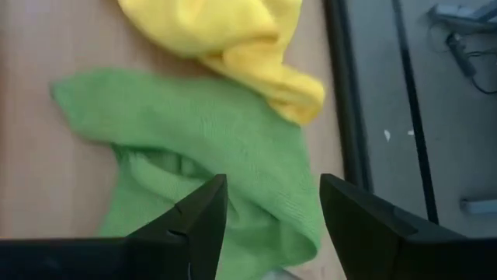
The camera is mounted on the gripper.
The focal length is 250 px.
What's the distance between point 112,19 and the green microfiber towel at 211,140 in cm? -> 14.8 cm
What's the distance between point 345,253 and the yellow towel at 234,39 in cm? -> 15.2 cm
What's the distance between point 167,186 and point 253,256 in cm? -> 9.1 cm
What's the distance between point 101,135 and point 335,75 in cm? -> 23.8 cm
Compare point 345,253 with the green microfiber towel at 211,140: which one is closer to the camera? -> Point 345,253
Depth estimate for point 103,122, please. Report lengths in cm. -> 19.2 cm
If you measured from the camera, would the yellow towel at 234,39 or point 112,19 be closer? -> The yellow towel at 234,39
